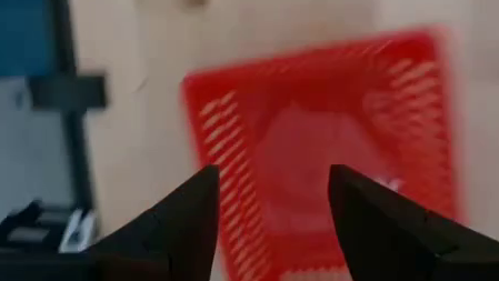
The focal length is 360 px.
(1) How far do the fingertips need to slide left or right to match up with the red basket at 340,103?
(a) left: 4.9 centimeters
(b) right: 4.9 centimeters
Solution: b
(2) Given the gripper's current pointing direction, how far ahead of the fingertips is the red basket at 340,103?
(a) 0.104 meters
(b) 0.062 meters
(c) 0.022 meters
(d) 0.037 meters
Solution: a
